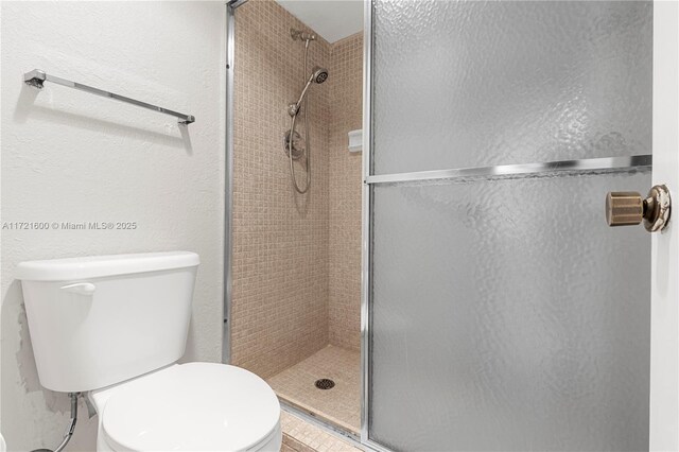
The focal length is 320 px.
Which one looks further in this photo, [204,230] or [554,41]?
[204,230]

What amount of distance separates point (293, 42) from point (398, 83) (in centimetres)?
104

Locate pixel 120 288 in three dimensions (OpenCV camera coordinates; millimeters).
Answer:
(-618, 175, 896)

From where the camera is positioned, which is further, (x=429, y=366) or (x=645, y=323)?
(x=429, y=366)

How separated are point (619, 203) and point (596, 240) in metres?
0.43

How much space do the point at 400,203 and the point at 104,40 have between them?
1084mm

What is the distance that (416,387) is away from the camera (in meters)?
0.94

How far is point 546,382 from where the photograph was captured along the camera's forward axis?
74 centimetres

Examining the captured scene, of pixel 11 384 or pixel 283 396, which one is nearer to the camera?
pixel 11 384

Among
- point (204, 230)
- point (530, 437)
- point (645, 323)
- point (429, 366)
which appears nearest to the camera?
point (645, 323)

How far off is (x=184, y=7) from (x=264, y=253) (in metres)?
1.07

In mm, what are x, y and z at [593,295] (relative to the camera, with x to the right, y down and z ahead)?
(557, 152, 696)

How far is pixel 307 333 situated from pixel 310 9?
1.77 meters

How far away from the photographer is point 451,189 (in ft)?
2.89

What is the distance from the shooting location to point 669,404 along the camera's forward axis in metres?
0.35

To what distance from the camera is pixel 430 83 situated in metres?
0.91

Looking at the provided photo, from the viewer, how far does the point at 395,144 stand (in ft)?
3.22

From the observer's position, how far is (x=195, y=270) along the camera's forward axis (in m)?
1.10

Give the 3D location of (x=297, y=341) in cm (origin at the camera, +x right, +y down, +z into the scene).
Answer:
(-24, 65, 179)

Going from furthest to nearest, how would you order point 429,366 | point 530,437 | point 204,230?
point 204,230, point 429,366, point 530,437

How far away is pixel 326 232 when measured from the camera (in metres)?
2.01

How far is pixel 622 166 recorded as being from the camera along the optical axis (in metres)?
0.66

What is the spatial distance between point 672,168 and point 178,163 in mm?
1345
